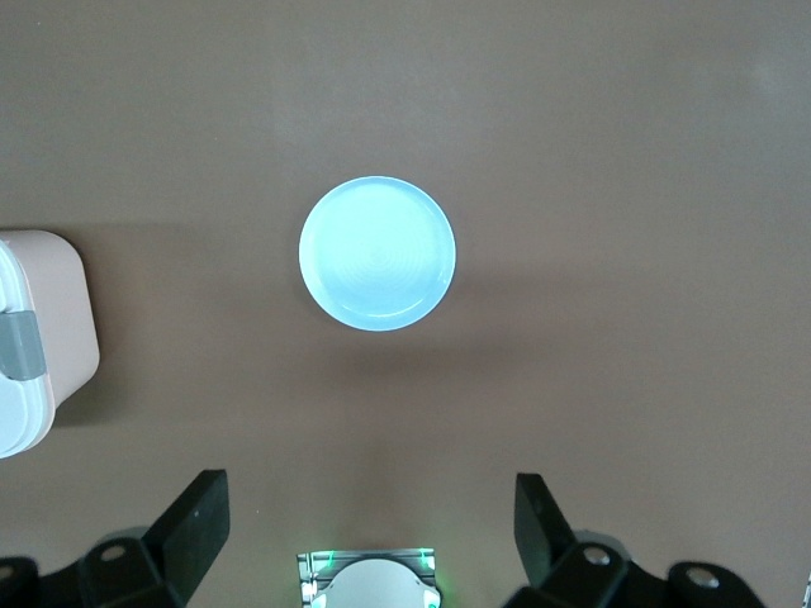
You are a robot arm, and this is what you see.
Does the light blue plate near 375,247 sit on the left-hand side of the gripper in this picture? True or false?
true
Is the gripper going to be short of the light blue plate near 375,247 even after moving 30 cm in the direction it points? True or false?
true
